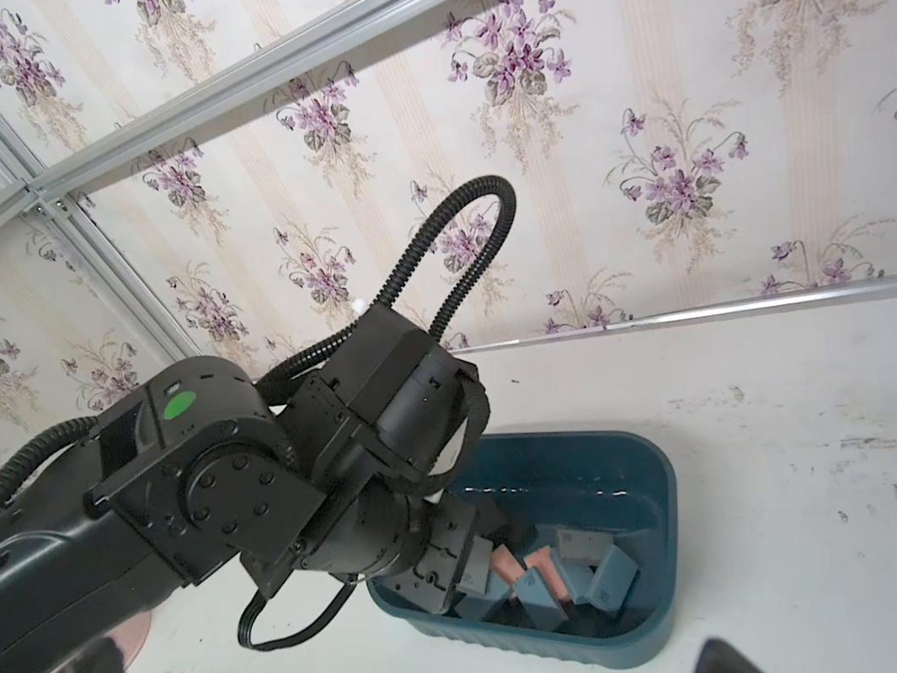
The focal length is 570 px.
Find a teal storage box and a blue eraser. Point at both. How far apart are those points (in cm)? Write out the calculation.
Teal storage box: at (563, 479), depth ≈ 50.9 cm
Blue eraser: at (614, 577), depth ≈ 43.1 cm
Gap in the image plane ≈ 5.5 cm
Depth gap = 50.9 − 43.1 = 7.8 cm
Straight-line distance = √(gap in the image plane² + depth gap²) = √(5.5² + 7.8²) = 9.5 cm
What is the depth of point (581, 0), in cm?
48.9
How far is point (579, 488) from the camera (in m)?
0.51
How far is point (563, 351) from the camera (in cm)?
65.4
